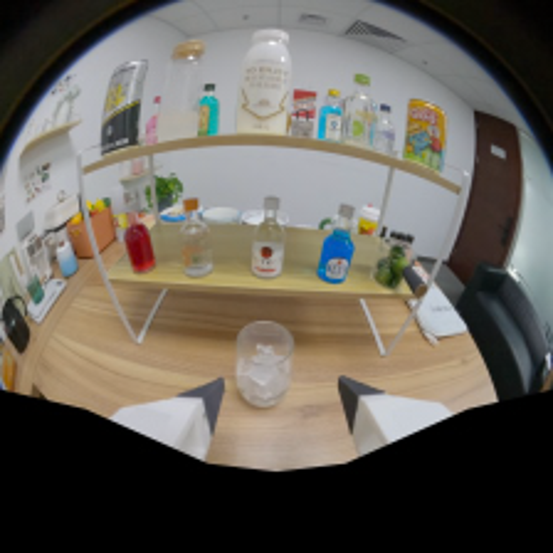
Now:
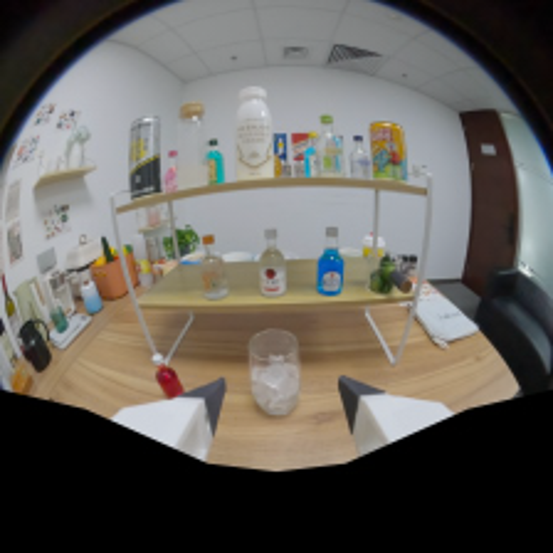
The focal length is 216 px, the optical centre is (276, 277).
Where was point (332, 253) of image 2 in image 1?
[342, 235]
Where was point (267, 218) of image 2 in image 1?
[257, 170]
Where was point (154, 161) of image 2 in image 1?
[131, 109]
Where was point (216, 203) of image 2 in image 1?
[204, 152]
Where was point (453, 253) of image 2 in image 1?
[442, 234]
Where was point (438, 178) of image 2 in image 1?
hidden
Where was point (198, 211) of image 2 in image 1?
[185, 159]
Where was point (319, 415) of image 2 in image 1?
[306, 408]
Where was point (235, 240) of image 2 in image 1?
[221, 191]
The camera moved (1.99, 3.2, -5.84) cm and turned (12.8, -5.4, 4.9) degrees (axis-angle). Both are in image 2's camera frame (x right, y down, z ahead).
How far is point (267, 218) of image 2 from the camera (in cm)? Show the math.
In image 1: (257, 170)
Lens distortion: too large to triangulate
Depth by eye ≈ 202.9 cm
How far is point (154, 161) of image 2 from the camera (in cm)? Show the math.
In image 1: (131, 109)
Lens distortion: too large to triangulate
Depth by eye ≈ 25.3 cm
